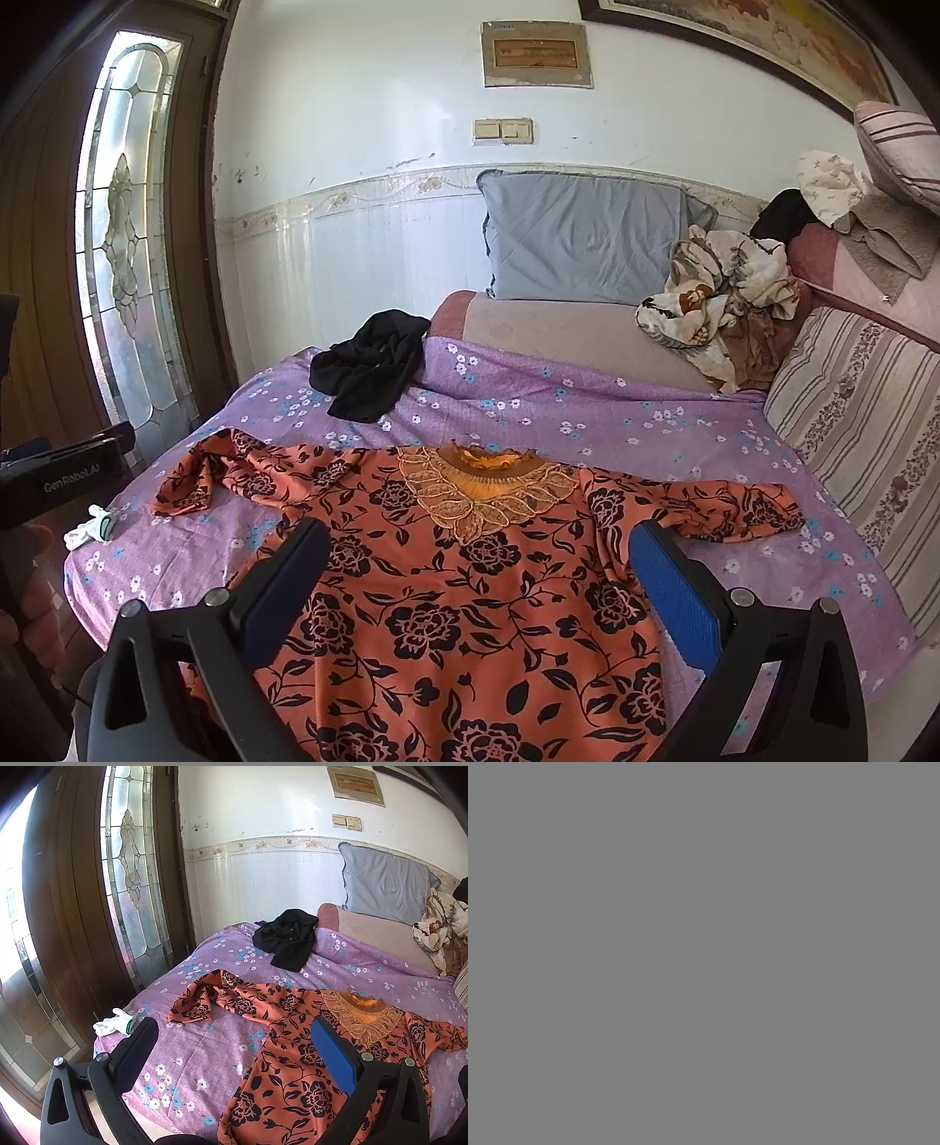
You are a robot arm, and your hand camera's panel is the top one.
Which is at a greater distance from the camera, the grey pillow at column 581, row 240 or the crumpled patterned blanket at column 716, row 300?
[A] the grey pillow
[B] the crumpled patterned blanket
A
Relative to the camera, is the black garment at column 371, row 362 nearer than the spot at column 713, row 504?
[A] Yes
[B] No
B
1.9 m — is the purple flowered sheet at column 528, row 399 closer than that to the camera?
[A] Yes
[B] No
A
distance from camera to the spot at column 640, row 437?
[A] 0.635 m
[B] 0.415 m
A
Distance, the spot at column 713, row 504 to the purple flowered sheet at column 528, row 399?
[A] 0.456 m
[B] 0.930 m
A
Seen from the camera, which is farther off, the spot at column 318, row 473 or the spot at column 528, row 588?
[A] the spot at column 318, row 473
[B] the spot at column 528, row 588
A
